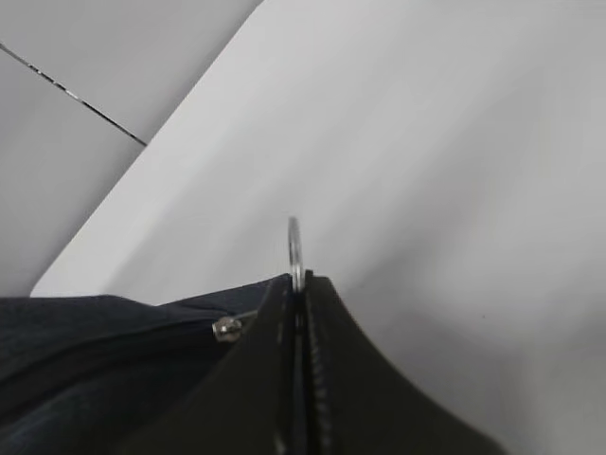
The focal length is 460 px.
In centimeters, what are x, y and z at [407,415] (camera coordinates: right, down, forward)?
(1.4, 2.8, 6.4)

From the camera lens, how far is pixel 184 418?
6.3 cm

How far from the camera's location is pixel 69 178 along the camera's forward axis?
734 millimetres

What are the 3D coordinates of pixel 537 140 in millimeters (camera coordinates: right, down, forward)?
(131, -39, 265)

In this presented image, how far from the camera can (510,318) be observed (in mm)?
222

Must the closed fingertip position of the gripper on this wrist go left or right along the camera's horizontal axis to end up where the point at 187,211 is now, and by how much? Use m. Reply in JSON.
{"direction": "left", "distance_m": 0.131}

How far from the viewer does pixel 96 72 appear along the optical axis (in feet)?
2.240

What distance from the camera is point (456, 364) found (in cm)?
22.7

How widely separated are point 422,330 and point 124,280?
0.402 meters

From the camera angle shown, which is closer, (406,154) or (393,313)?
(393,313)

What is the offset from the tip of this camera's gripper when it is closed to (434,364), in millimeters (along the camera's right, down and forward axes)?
(65, 52, 112)

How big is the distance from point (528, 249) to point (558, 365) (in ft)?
0.193

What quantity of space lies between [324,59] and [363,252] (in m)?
0.263

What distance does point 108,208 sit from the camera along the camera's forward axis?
0.724m

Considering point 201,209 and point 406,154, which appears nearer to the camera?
point 406,154

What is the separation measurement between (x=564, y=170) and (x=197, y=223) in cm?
35.4

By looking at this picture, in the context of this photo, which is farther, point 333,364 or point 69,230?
point 69,230

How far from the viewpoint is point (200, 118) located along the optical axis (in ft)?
2.155

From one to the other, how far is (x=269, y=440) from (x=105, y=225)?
2.300 feet

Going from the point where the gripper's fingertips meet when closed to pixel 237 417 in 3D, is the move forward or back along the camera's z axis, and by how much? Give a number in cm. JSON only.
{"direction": "back", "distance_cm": 5.8}

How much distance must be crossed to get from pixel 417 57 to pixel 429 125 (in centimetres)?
8.3

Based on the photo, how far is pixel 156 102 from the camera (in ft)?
2.436

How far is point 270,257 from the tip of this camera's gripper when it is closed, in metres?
0.258

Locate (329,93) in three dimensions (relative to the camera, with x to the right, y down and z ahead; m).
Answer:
(0.023, -0.113, 0.450)

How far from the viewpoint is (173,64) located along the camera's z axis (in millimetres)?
730

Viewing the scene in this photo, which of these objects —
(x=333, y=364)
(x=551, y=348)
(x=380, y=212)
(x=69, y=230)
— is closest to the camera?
(x=333, y=364)

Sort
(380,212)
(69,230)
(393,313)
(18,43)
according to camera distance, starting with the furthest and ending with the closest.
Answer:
(69,230) → (18,43) → (380,212) → (393,313)
